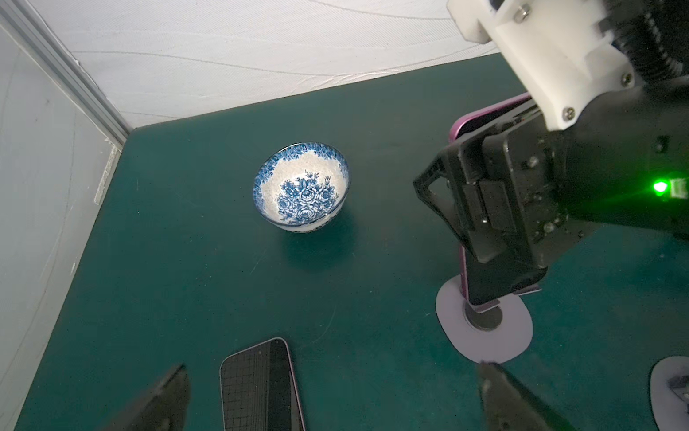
- If I'm looking through this camera, how far away is the spot at (570, 23), in cm?
= 12.5
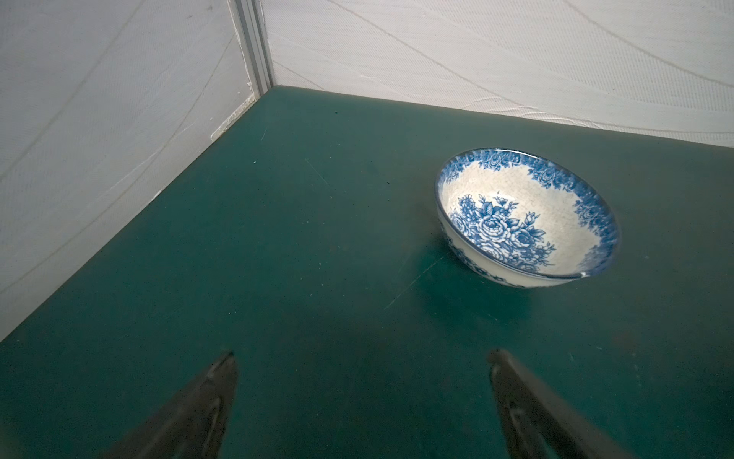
- If I'm looking through this camera, how far away is the spot at (397, 442), in cm?
= 14.2
